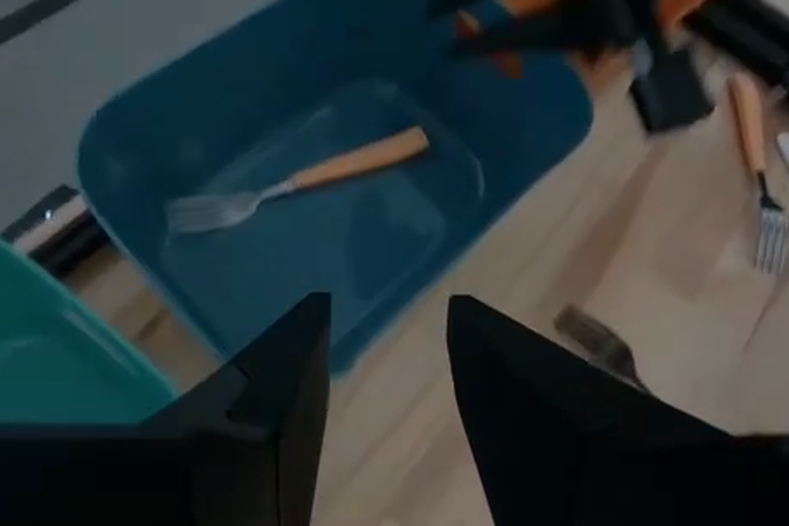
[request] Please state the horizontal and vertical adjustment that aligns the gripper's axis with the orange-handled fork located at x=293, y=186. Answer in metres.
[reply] 0.051 m left, 0.053 m down
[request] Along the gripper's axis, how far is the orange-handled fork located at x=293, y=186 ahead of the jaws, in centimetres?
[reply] 29.4 cm
